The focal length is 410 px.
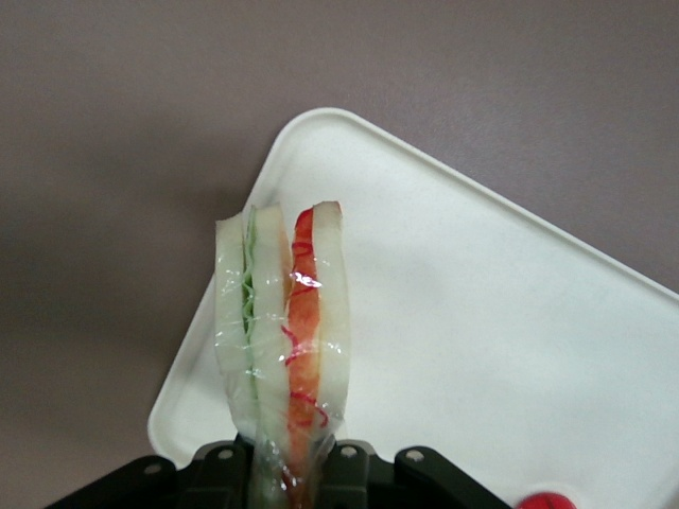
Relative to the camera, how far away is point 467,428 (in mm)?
298

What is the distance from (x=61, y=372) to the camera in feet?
0.948

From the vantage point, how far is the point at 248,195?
0.863ft

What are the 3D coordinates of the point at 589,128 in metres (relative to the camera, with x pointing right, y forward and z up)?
(0.154, 0.255, 0.082)

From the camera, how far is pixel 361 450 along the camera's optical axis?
0.118 meters

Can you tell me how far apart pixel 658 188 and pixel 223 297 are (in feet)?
0.923

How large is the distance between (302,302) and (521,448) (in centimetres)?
26.0

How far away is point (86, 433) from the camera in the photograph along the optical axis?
0.299m

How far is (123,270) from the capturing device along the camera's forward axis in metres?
0.273

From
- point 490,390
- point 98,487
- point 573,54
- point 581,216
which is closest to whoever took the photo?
point 98,487

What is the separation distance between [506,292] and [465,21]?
0.170 meters

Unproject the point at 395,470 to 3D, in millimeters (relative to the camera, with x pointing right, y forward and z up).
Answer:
(14, 107, -55)

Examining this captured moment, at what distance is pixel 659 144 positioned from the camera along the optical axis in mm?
258

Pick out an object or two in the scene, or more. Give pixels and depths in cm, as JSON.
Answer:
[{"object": "sandwich", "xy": [281, 329], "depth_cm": 12.2}]

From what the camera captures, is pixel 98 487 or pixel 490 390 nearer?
pixel 98 487

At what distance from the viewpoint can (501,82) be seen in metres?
0.249

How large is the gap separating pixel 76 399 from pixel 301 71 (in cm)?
27.5

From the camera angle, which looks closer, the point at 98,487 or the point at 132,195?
the point at 98,487
